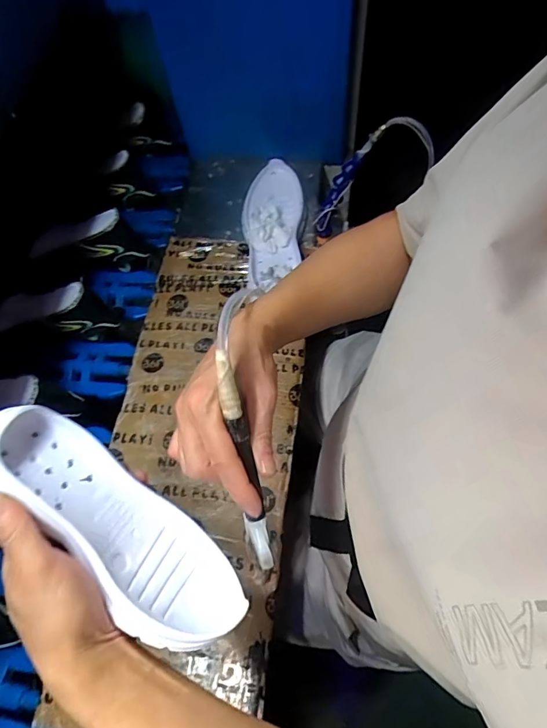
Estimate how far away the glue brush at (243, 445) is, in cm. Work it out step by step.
Opposite edges: (220, 347), (265, 572)
Real span parallel to the image plane ≈ 16.7 cm
Span in the image = √((265 - 220)² + (572 - 347)²) = 229 px
Focal length ≈ 440 px
Distance from the camera = focal length · real span / span in the image = 440 · 16.7 / 229 = 32.1 cm
